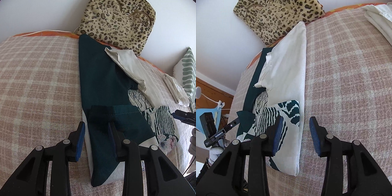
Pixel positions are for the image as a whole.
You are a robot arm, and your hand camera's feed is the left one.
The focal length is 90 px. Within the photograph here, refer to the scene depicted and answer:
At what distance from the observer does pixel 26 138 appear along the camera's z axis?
3.40 inches

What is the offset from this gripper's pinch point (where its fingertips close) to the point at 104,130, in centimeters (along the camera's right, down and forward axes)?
(1.1, 0.9, -0.6)

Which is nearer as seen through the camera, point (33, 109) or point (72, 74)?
point (33, 109)

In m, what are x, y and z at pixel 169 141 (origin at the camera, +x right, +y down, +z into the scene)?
(0.169, 0.101, 0.151)

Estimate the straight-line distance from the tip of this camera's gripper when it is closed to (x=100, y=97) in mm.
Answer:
49

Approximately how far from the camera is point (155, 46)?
0.495m

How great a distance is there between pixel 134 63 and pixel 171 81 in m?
0.252

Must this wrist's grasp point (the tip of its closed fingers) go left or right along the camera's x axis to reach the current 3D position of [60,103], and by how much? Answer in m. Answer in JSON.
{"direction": "left", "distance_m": 0.057}

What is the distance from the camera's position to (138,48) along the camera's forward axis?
0.416m

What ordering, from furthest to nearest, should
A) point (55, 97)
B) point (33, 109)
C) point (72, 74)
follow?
1. point (72, 74)
2. point (55, 97)
3. point (33, 109)

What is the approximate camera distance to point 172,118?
0.207m

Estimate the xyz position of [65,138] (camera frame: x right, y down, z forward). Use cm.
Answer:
(-4.3, 5.4, 11.0)

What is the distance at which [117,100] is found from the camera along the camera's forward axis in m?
0.166

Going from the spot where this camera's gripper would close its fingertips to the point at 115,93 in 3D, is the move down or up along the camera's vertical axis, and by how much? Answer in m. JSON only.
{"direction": "up", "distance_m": 0.045}

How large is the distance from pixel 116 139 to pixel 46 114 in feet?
0.328

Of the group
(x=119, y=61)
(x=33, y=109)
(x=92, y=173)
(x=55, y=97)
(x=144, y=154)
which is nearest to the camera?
(x=144, y=154)

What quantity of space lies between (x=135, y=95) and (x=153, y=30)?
1.785ft

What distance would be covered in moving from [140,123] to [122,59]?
8.76 inches

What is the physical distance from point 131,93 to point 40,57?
24.2cm

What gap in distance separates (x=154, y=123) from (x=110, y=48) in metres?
0.305

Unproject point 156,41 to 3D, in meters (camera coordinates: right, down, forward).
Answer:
(0.413, -0.400, 0.461)

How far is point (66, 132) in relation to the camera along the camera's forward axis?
11.5 cm

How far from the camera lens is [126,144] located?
7.0 cm

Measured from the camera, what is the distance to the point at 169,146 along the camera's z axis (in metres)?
0.143

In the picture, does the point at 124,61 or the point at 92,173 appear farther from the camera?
the point at 124,61

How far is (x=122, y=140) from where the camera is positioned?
7.8 centimetres

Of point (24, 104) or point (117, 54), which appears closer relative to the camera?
point (24, 104)
